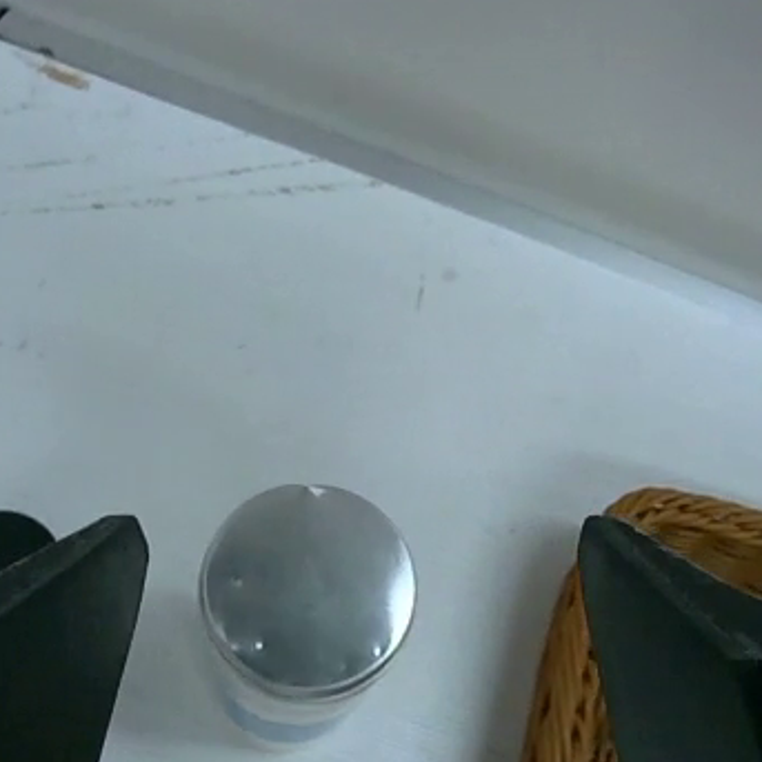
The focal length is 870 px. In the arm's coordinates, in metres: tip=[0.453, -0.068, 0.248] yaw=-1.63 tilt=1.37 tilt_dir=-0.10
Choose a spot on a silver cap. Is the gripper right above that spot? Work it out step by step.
Silver cap: at (305, 574)
Going straight down, the gripper lands at: (306, 659)
Gap right in the picture ≈ -0.001 m
Gap up in the picture ≈ 0.022 m
Picture right, in the arm's axes = (cos(yaw), sin(yaw)) = (cos(-1.63), sin(-1.63)) = (-0.059, -0.998)
Picture up, in the arm's axes = (-sin(yaw), cos(yaw)) = (0.998, -0.059)
Move = gap right × picture right + gap up × picture up = -0.001 × (-0.059, -0.998) + 0.022 × (0.998, -0.059) = (0.022, 0.000) m
Target = tip + move = (0.453, -0.068) + (0.022, 0.000) = (0.475, -0.068) m
Length of the move = √(0.022² + 0.000²) = 0.022 m
Lined up (within 0.02 m)? 0.022 ≥ 0.02, so no
